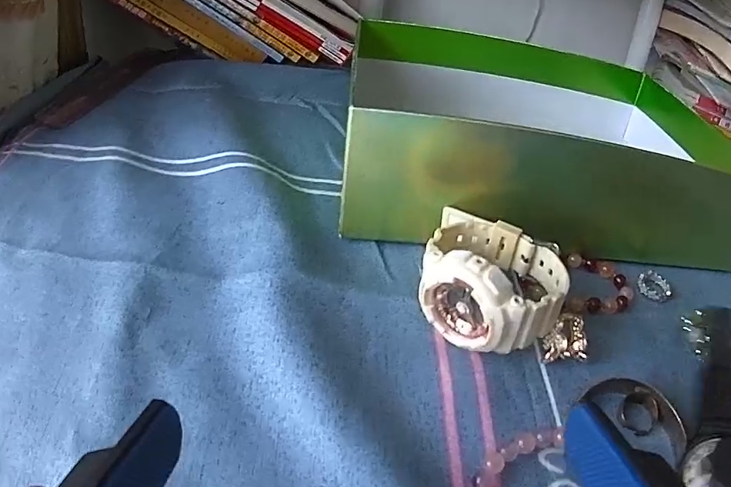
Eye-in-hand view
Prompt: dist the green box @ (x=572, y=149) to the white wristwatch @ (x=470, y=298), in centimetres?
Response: Straight line: 9.2 cm.

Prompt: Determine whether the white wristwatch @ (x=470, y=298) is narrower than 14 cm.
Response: Yep.

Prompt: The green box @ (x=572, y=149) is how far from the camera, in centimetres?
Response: About 20.6 cm.

